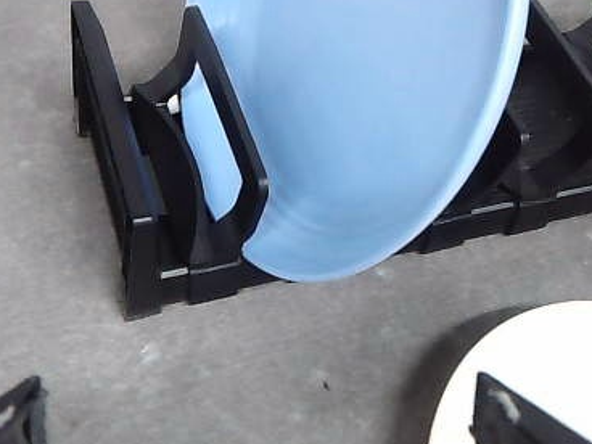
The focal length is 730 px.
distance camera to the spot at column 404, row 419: 332 millimetres
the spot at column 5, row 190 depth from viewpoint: 350 millimetres
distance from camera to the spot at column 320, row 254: 303 millimetres
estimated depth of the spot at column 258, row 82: 358 millimetres
